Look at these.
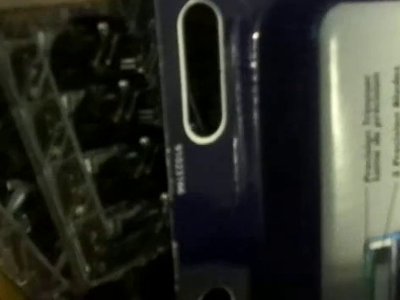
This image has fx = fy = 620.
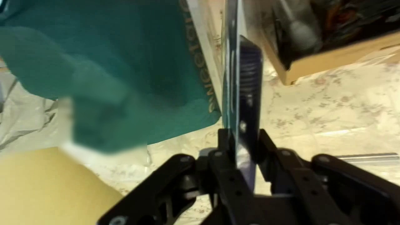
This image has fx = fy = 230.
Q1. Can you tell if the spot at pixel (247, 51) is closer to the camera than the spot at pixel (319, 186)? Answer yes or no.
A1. no

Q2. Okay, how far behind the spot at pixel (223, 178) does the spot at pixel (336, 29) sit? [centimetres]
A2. approx. 29.9 cm

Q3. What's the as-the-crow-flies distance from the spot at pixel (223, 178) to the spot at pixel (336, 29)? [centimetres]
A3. approx. 41.3 cm

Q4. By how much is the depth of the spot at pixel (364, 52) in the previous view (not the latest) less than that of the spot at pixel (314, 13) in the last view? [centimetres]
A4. 24.8 cm

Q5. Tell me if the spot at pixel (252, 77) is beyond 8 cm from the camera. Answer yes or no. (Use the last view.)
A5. yes

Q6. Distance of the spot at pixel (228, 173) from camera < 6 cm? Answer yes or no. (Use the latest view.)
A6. no

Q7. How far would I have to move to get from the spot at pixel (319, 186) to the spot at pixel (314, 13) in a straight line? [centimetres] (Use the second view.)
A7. approx. 38.2 cm

